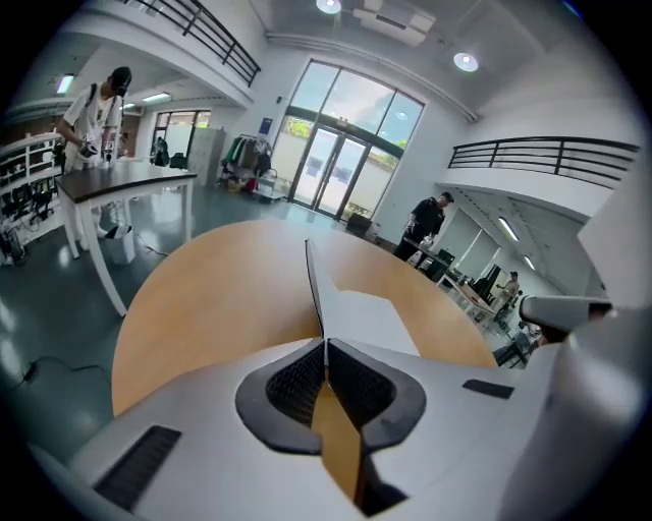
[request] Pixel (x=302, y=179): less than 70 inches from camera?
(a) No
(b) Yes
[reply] a
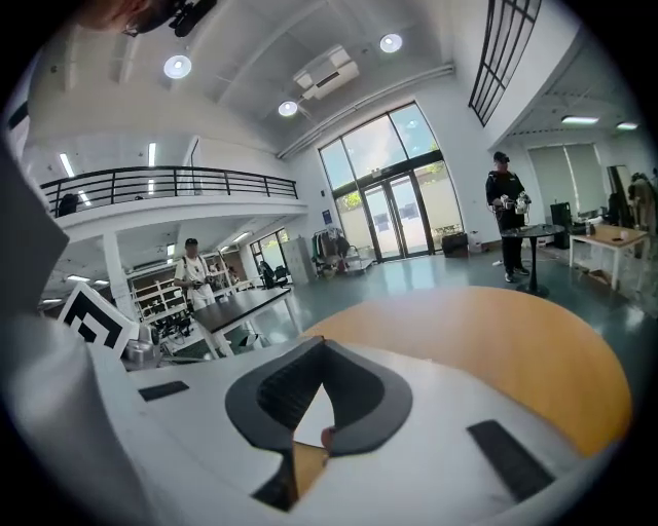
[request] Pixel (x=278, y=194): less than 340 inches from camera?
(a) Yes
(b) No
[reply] a
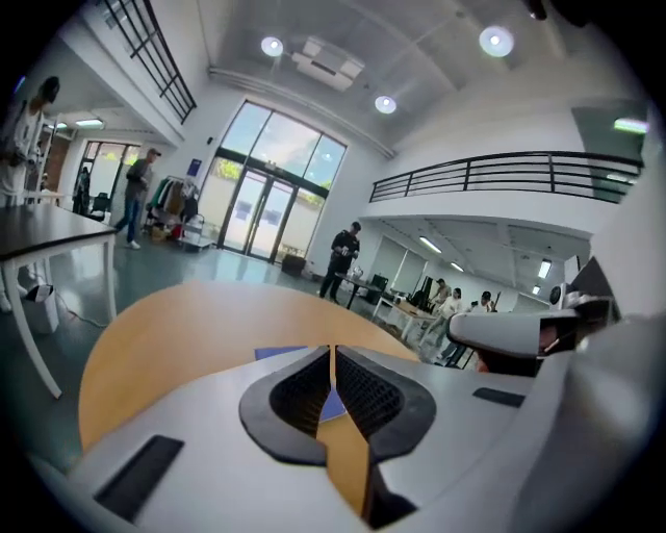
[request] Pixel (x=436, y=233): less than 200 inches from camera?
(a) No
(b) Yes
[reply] b
